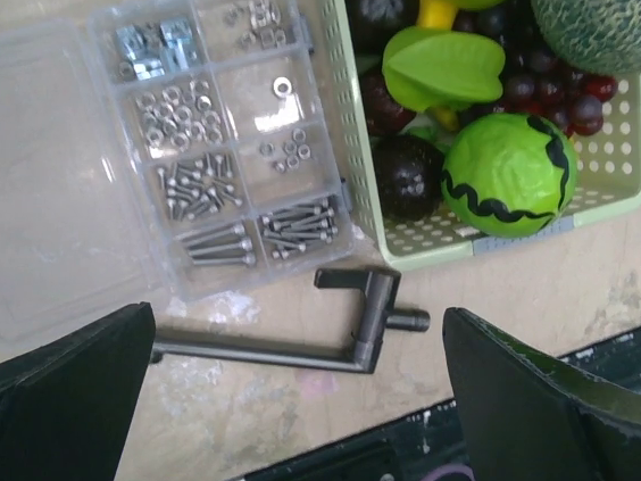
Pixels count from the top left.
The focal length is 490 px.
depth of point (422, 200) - 0.336m
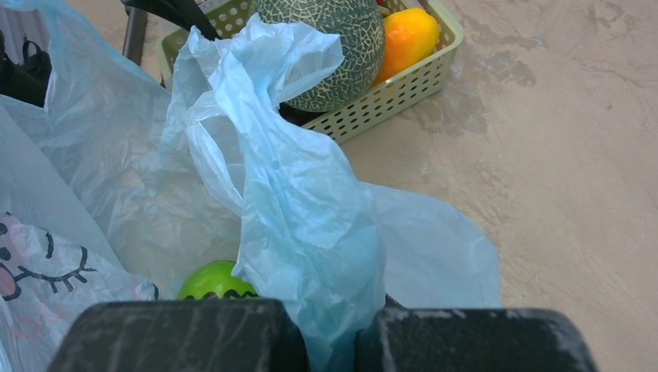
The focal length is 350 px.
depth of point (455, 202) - 0.368m
